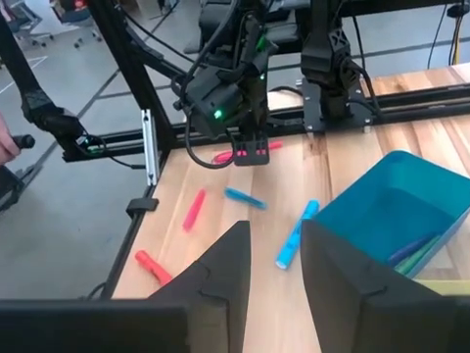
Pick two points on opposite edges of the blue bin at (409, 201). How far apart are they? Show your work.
Actual size ≈ 12.9 cm
Edge pixels: (361, 178), (449, 237)
Apparent size = sqrt((449 - 361)^2 + (237 - 178)^2) = 106 px
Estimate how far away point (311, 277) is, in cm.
9.1
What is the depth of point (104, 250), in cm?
167.7
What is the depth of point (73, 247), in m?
1.744
